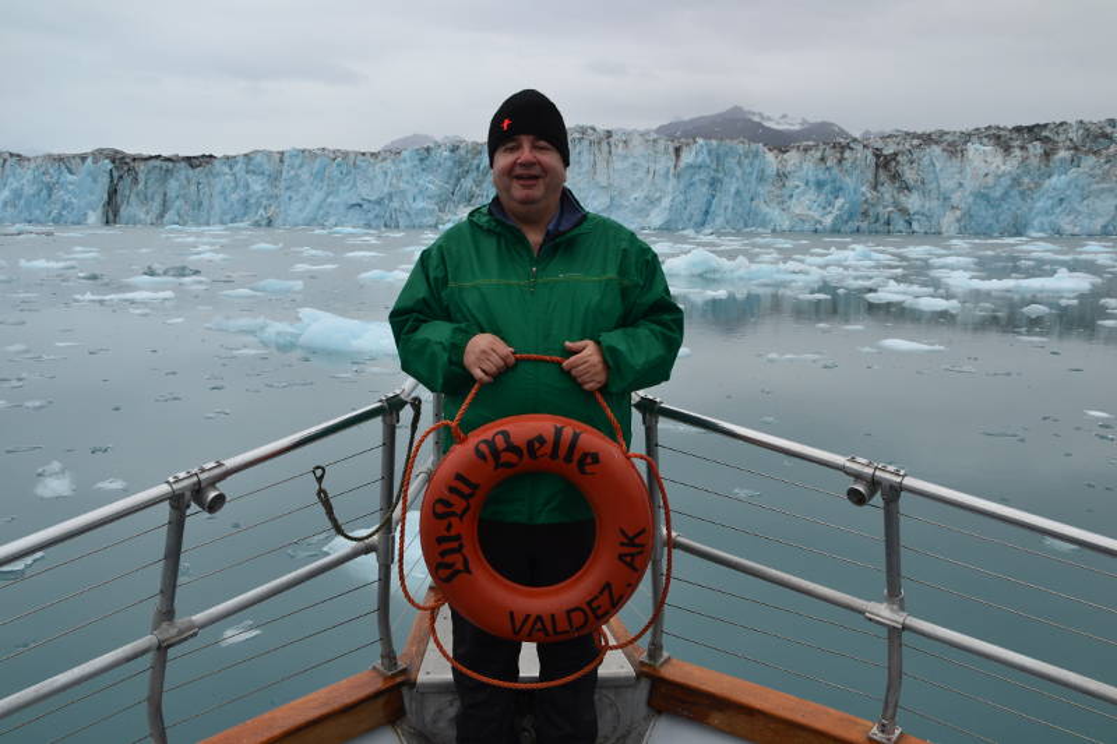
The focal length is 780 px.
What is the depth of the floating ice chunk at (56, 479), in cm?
526.6
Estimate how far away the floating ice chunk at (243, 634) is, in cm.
372.9
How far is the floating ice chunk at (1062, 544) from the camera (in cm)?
454.3
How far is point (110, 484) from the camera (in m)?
5.219
